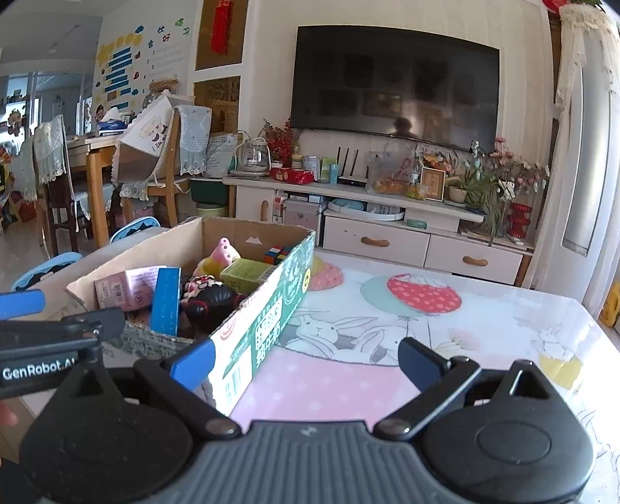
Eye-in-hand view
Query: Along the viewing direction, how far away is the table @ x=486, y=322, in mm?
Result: 403 mm
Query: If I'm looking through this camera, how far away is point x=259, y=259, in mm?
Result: 471 mm
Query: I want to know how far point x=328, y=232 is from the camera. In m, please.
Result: 1.462 m
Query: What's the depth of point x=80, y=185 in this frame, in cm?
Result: 142.6 cm
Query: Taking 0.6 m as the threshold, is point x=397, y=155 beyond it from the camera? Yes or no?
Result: yes
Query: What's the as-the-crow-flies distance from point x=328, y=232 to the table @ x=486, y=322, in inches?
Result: 43.2 in
